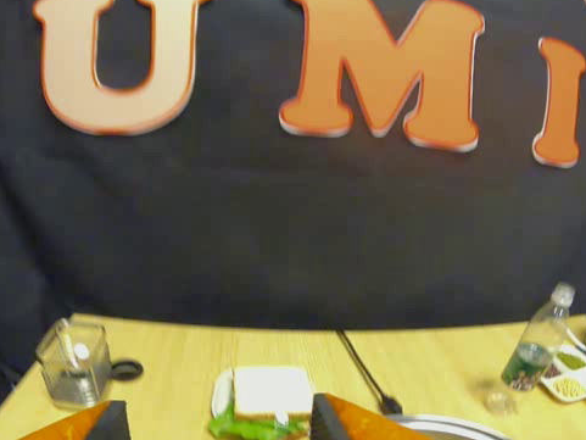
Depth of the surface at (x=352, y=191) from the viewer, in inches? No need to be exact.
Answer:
Roughly 25 inches.
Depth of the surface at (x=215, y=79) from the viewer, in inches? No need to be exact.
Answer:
Roughly 22 inches.
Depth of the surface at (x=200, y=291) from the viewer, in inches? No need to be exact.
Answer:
Roughly 26 inches.
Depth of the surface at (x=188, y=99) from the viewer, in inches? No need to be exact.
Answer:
Roughly 22 inches.
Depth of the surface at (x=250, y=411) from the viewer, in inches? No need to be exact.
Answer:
Roughly 16 inches.
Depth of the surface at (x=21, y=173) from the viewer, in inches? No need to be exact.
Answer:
Roughly 22 inches.
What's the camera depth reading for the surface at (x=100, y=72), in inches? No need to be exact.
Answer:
21 inches from the camera.
